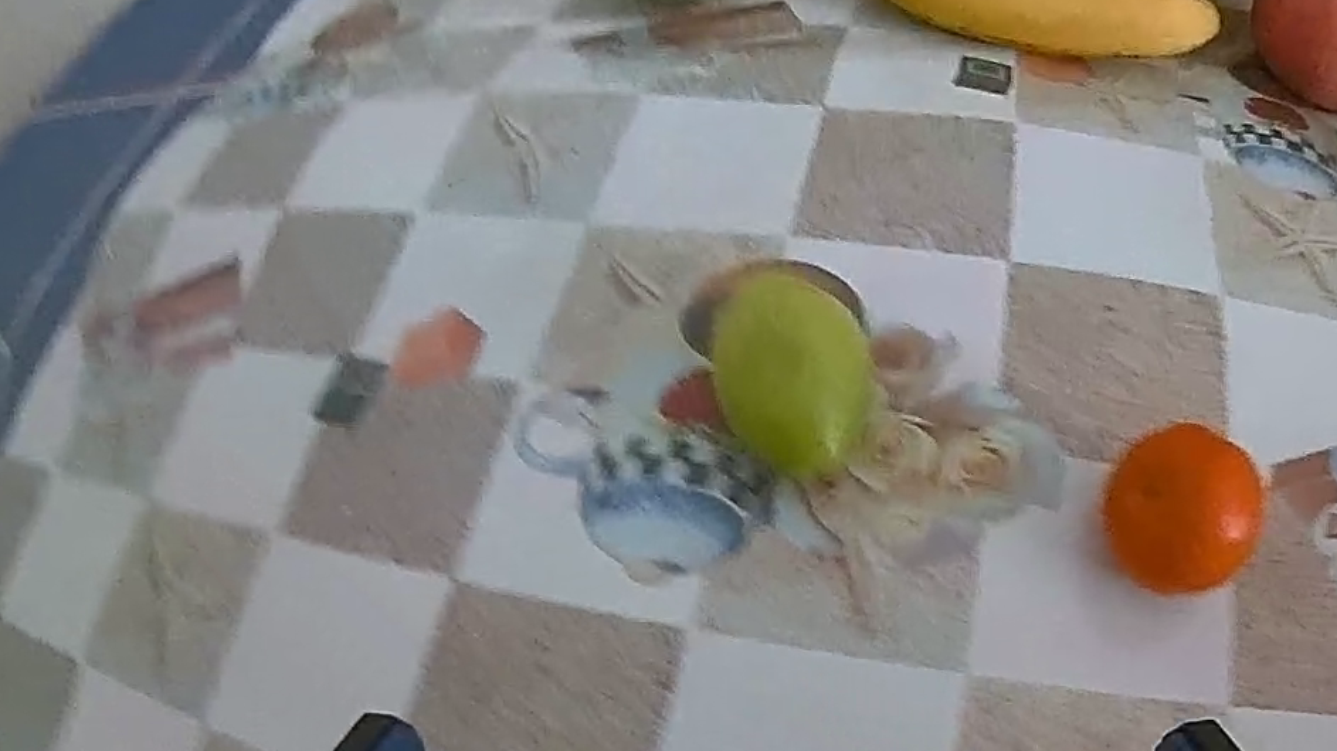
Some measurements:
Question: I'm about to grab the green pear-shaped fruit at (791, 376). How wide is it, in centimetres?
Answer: 4.4 cm

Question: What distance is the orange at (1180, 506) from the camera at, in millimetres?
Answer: 176 mm

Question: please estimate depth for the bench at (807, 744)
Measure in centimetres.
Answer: 19.2 cm

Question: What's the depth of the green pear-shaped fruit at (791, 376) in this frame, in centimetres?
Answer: 20.0 cm

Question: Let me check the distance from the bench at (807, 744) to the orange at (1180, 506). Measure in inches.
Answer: 3.9 in

